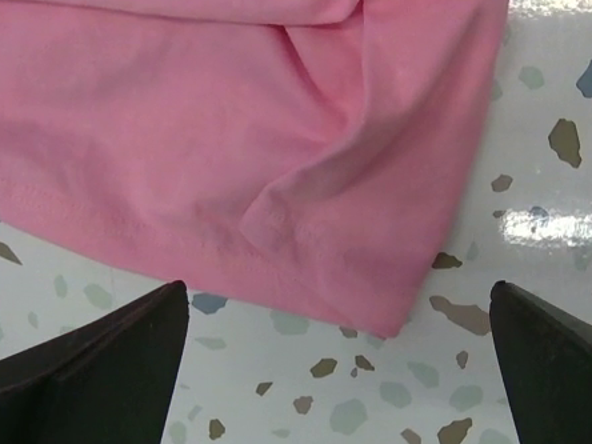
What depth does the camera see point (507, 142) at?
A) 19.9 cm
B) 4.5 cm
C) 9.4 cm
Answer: A) 19.9 cm
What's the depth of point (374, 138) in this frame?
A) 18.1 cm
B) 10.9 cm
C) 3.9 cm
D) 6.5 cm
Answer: A) 18.1 cm
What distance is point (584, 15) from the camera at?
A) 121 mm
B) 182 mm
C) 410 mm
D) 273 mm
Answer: B) 182 mm
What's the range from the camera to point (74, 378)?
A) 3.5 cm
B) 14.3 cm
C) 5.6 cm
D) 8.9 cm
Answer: D) 8.9 cm
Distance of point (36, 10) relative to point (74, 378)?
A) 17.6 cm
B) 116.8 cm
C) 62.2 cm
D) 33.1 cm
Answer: A) 17.6 cm
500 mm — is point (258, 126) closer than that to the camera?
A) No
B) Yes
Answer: B) Yes
